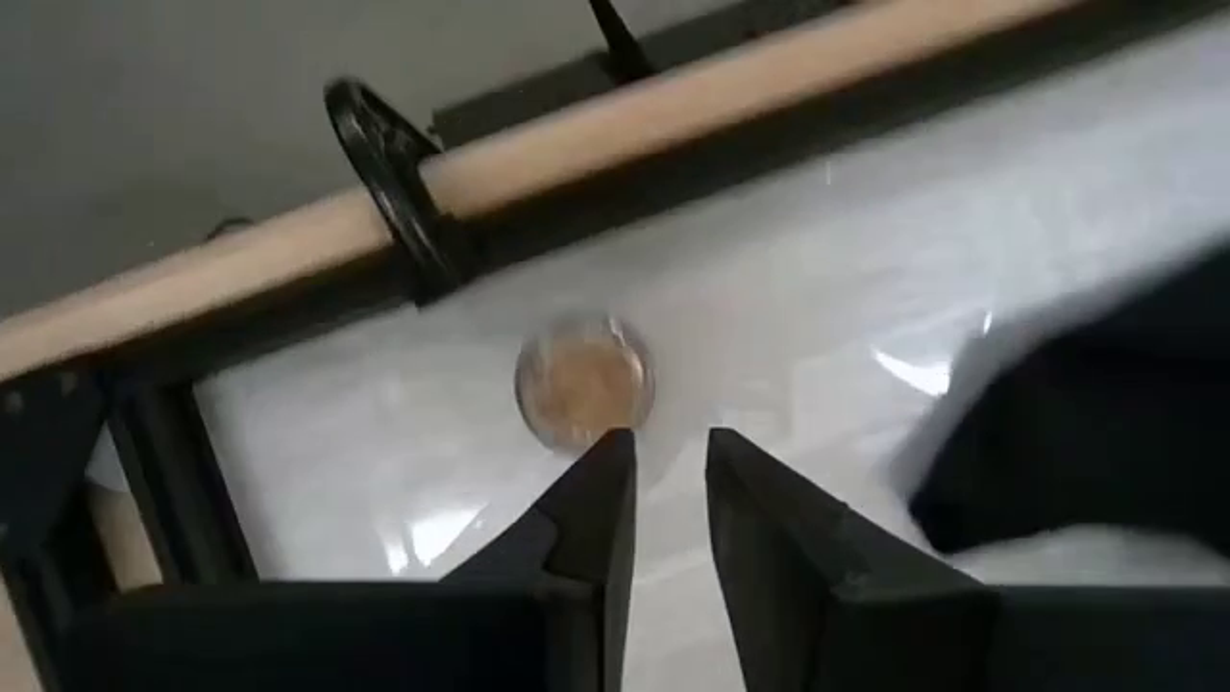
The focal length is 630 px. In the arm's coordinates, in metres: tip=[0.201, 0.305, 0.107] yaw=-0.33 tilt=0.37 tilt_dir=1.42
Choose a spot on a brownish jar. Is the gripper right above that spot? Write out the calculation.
Brownish jar: at (583, 381)
Spot straight below the gripper: (672, 408)
Error right in the image ≈ -0.026 m
Error up in the image ≈ 0.011 m
Image right, in the arm's axes = (cos(yaw), sin(yaw)) = (cos(-0.33), sin(-0.33)) = (0.946, -0.324)
Image up, in the arm's axes = (-sin(yaw), cos(yaw)) = (0.324, 0.946)
Move = error right · image right + error up · image up = -0.026 · (0.946, -0.324) + 0.011 · (0.324, 0.946) = (-0.021, 0.019) m
New position = tip + move = (0.201, 0.305) + (-0.021, 0.019) = (0.180, 0.324) m
Length of the move = √((-0.021)² + 0.019²) = 0.028 m
Lined up (within 0.02 m)? 0.028 ≥ 0.02, so no
